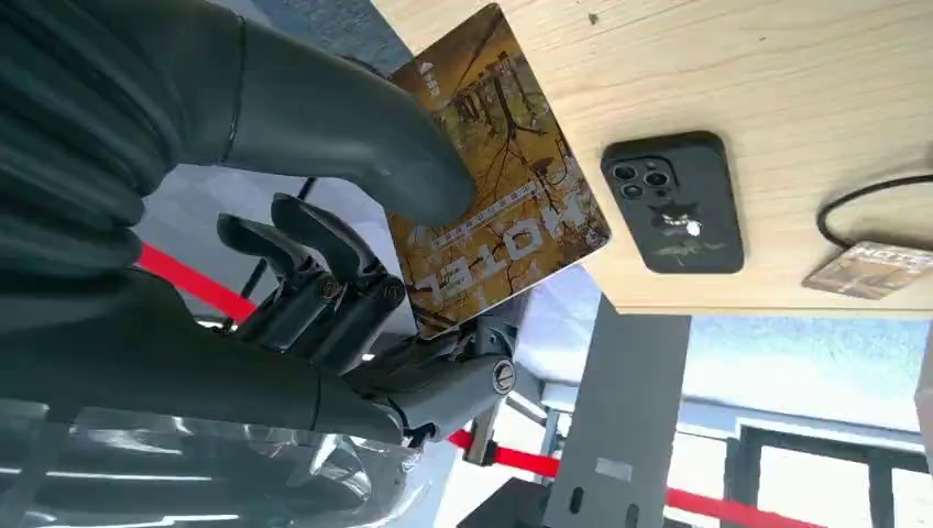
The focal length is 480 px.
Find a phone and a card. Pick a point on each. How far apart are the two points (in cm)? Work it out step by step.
Phone: at (666, 173), depth ≈ 30.3 cm
Card: at (876, 268), depth ≈ 33.0 cm
Gap in the image plane ≈ 17.1 cm
Depth gap = 33.0 − 30.3 = 2.7 cm
Straight-line distance = √(gap in the image plane² + depth gap²) = √(17.1² + 2.7²) = 17.3 cm
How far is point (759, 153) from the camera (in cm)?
28.4
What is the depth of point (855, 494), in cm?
251.4
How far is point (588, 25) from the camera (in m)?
0.25
